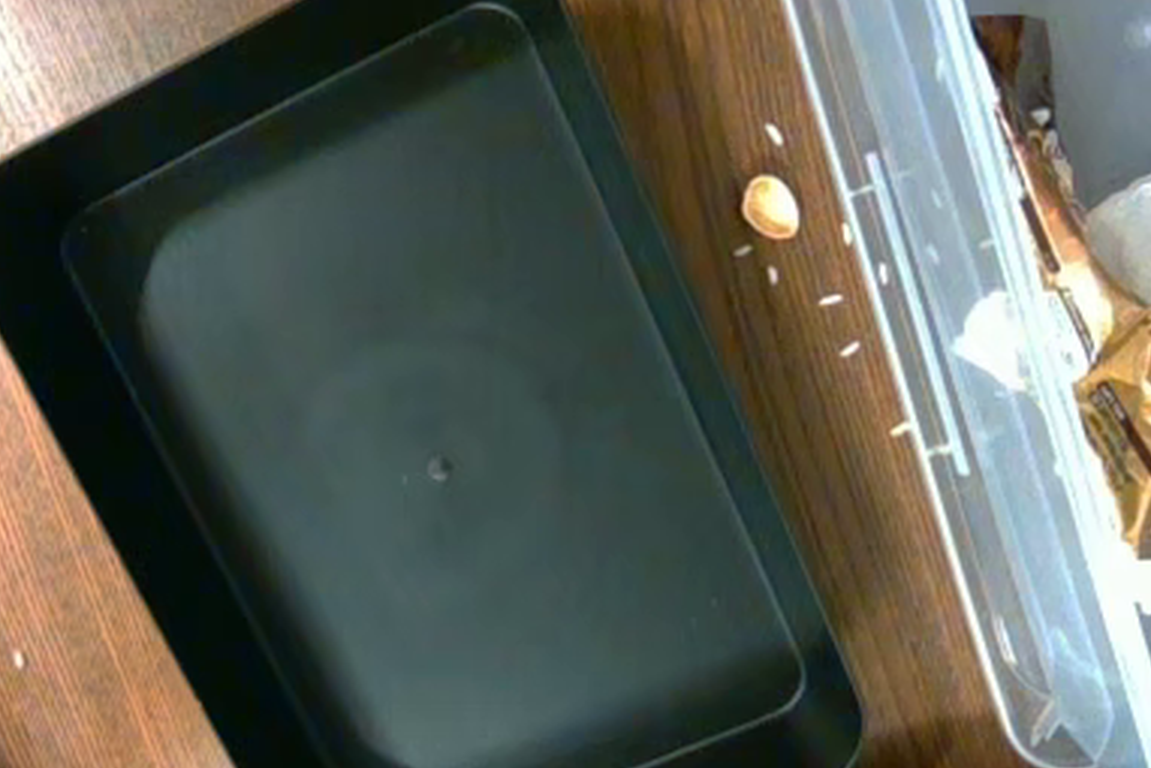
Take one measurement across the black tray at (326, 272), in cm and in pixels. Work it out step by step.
True size ≈ 19.3 cm
Opposite edges: (133, 577), (701, 332)
Apparent size = sqrt((701 - 133)^2 + (577 - 332)^2) = 619 px
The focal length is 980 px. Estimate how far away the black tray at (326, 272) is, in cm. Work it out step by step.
Depth = focal length * true size / apparent size = 980 * 19.3 / 619 = 30.6 cm
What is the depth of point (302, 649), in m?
0.340
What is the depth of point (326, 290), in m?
0.315
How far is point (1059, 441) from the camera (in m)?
0.219
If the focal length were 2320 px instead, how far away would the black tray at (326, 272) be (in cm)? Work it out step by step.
Depth = focal length * true size / apparent size = 2320 * 19.3 / 619 = 72.3 cm
